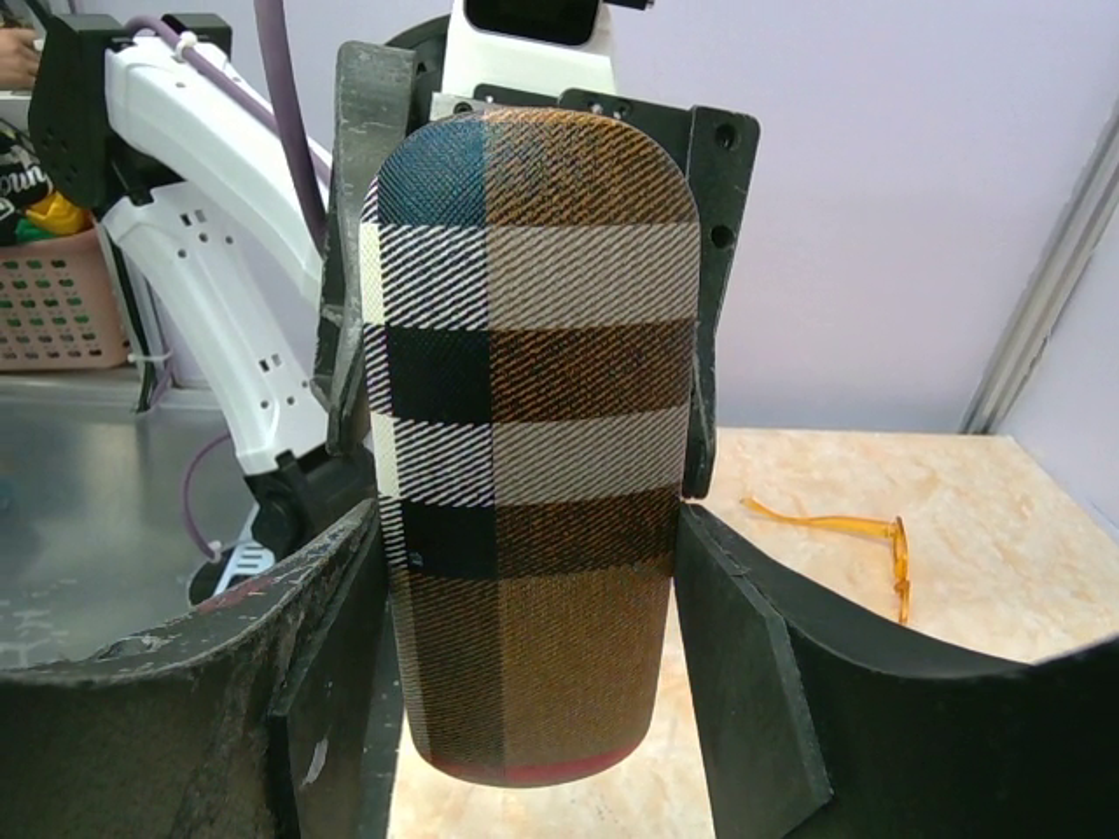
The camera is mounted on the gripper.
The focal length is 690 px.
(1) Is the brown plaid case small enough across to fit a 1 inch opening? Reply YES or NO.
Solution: NO
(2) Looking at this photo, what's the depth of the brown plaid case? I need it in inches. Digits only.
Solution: 4.3
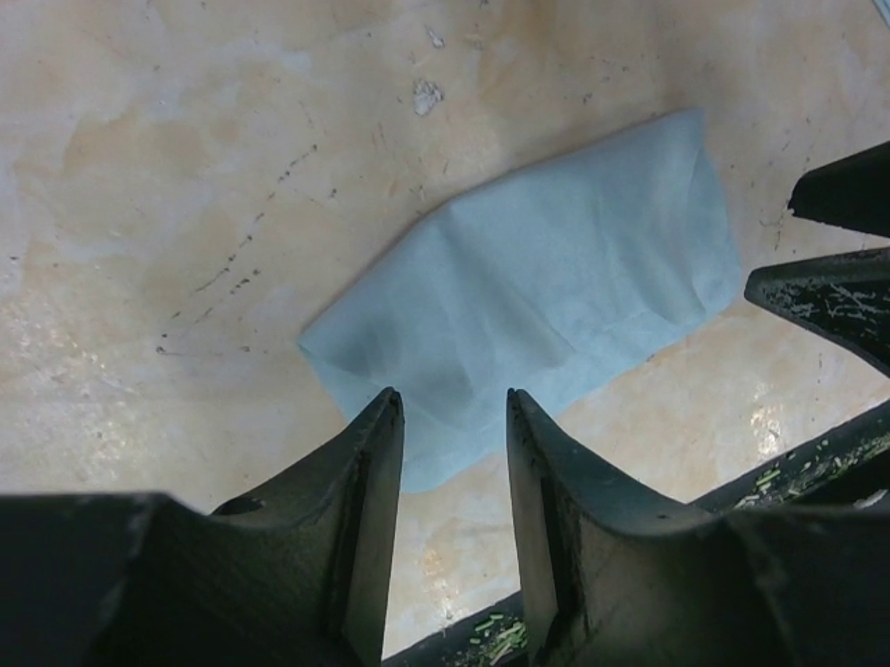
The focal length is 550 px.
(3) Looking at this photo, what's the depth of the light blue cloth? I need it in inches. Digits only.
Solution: 6.6
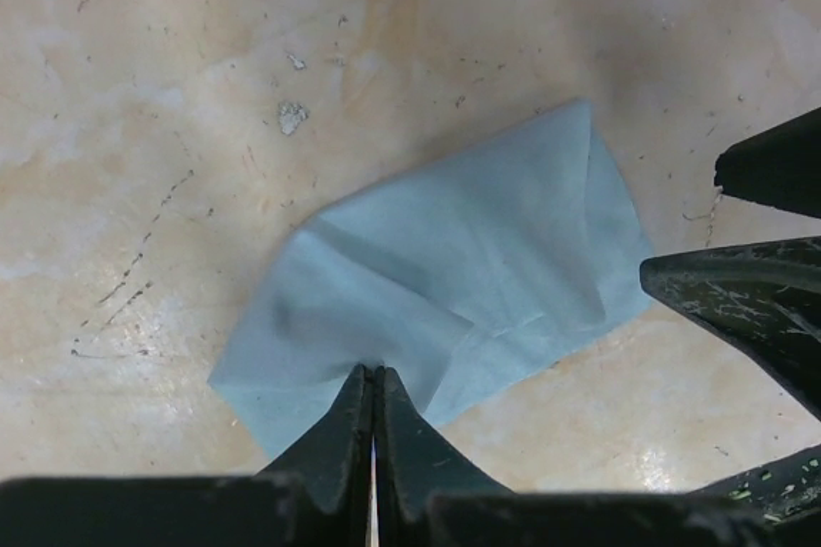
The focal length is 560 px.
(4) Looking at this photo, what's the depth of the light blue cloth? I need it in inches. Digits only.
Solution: 6.6
